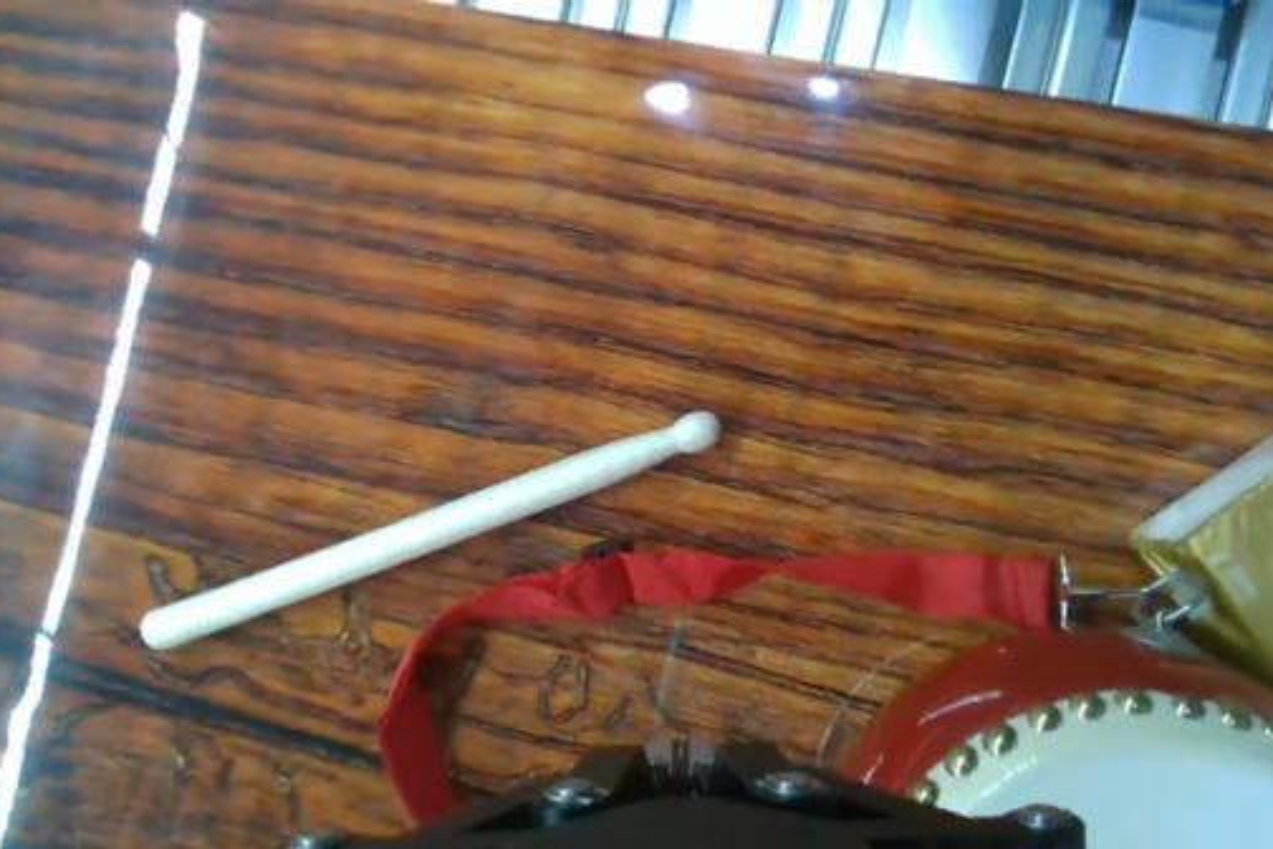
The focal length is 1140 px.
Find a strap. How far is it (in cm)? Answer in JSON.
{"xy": [961, 584], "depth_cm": 40.9}
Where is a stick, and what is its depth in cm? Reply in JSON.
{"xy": [215, 610], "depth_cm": 42.1}
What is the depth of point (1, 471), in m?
0.437
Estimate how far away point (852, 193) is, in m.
0.419
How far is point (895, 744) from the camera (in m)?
0.345
